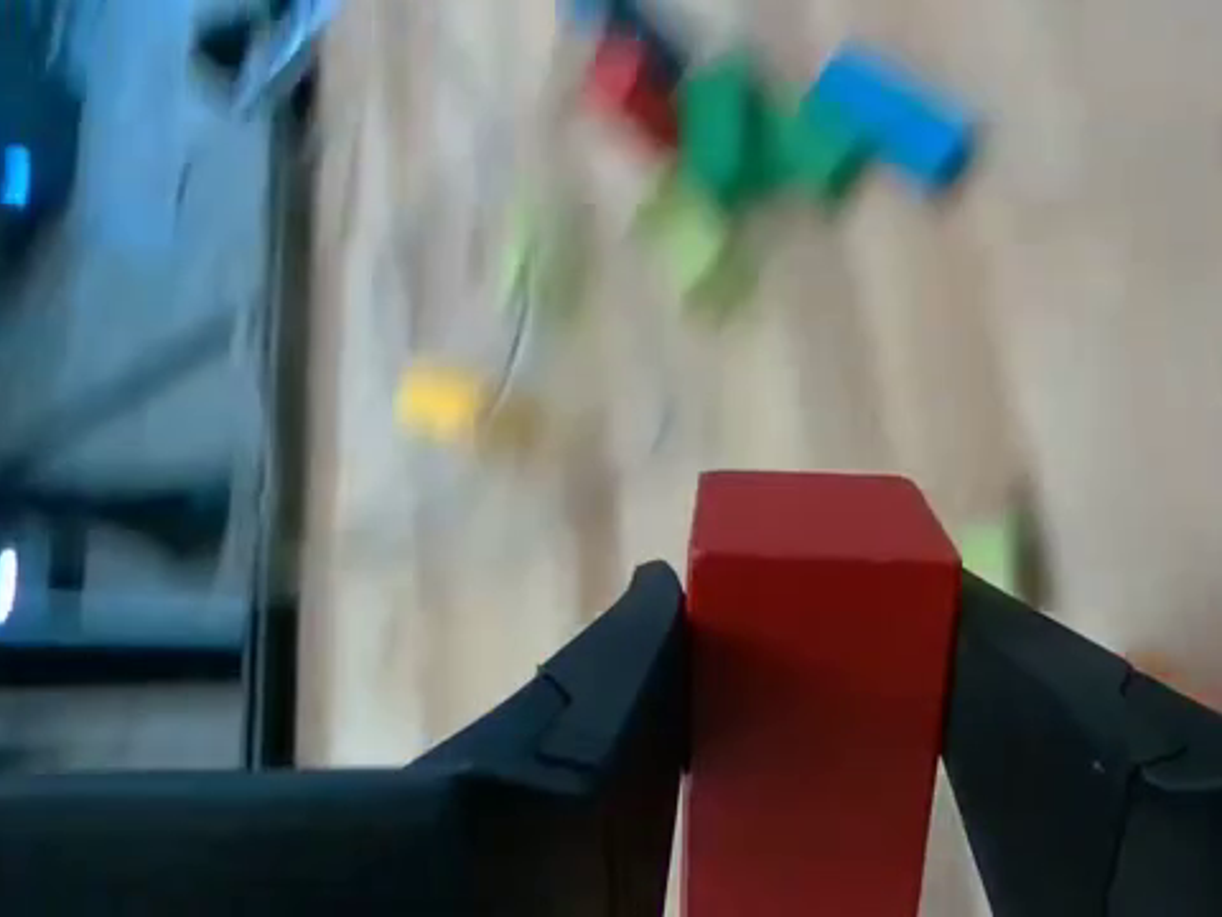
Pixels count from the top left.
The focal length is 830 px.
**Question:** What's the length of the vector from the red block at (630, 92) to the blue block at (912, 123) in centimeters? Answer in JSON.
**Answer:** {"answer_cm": 11.5}

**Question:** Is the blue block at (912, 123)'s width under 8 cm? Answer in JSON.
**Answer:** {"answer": true}

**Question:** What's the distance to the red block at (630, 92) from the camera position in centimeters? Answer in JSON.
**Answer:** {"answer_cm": 33.8}

